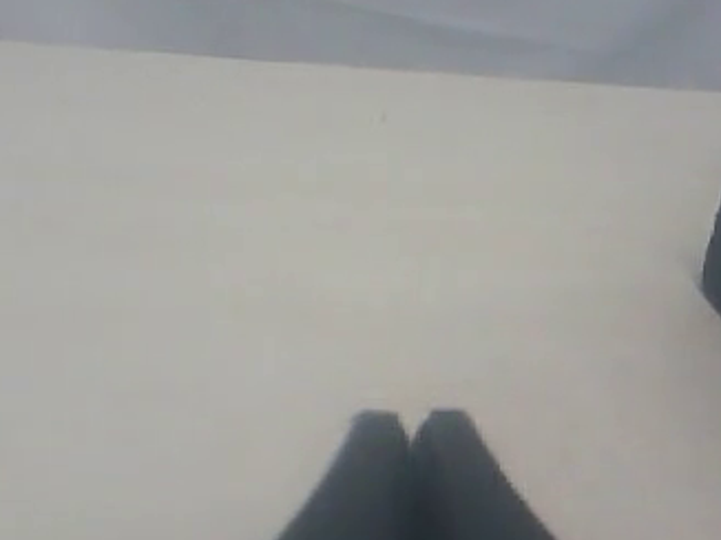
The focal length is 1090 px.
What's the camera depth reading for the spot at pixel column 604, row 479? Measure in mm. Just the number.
395

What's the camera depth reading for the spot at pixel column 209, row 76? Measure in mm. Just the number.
617

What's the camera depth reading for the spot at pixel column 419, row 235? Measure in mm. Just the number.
516

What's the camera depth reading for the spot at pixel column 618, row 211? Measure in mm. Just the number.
545

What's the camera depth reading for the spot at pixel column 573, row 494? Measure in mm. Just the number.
389

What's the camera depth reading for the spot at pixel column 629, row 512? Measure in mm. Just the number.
383

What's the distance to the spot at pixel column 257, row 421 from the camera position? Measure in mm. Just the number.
405

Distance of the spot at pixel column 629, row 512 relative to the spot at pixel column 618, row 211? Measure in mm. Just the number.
202

